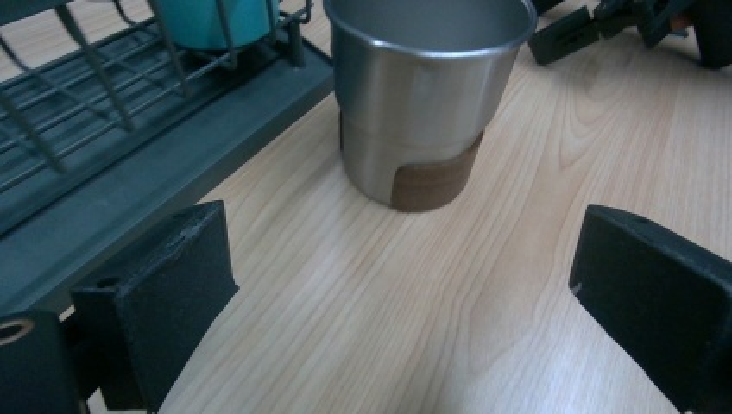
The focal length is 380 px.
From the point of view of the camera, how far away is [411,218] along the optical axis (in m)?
0.180

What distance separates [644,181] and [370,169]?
15.3 centimetres

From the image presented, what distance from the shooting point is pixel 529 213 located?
185 millimetres

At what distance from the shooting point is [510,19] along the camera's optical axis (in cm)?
14.8

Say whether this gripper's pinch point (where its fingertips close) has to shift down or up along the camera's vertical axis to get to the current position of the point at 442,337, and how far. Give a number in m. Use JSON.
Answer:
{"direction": "down", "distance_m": 0.043}

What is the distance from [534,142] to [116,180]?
0.215 metres

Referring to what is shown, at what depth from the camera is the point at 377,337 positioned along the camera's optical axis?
144 mm

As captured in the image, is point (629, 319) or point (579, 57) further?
point (579, 57)

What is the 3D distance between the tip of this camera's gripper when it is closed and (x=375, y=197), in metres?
0.070

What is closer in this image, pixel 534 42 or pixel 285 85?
pixel 285 85

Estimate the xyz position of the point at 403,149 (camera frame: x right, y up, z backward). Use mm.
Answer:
(15, 24, -152)

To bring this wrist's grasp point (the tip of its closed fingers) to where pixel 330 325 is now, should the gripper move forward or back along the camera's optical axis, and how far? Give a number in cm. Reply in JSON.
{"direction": "forward", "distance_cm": 3.2}

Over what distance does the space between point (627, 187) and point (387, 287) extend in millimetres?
144

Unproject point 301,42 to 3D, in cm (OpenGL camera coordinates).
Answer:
(-3.8, 9.6, -21.6)

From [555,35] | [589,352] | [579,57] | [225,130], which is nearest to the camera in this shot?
[589,352]

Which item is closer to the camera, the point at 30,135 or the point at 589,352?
the point at 30,135

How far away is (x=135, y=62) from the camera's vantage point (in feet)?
0.621

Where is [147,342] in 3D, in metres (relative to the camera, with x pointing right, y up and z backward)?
(-0.036, -0.023, -0.062)

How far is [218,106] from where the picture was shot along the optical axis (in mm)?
195

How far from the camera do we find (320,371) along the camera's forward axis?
0.443 ft

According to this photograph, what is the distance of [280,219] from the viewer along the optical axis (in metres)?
0.176

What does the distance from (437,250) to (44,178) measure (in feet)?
0.553

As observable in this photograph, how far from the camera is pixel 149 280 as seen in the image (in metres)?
0.062

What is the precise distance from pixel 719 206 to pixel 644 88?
0.103 m

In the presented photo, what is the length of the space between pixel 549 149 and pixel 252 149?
16.6cm

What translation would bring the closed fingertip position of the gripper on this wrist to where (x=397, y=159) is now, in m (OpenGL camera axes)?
(0.004, 0.028, -0.045)

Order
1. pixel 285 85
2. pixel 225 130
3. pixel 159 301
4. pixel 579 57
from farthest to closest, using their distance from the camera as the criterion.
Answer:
1. pixel 579 57
2. pixel 285 85
3. pixel 225 130
4. pixel 159 301
